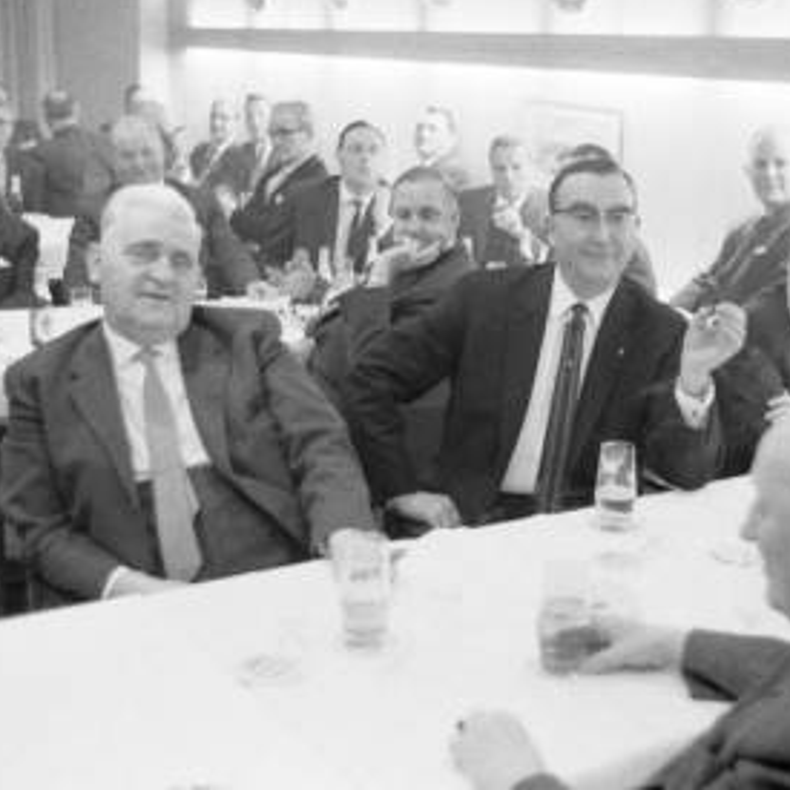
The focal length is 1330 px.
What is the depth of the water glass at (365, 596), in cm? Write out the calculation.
Opposite edges: (359, 529), (364, 648)
Real size ≈ 17.4 cm
Apparent size = √((364 − 359)² + (648 − 529)²) = 119 px
Distance from the camera = focal length × real size ÷ apparent size = 1330 × 17.4 ÷ 119 = 194.5 cm
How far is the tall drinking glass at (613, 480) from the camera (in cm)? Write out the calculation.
Opposite edges: (616, 440), (616, 530)
Real size ≈ 17.3 cm
Apparent size = 530 − 440 = 90 px
Distance from the camera = focal length × real size ÷ apparent size = 1330 × 17.3 ÷ 90 = 255.7 cm
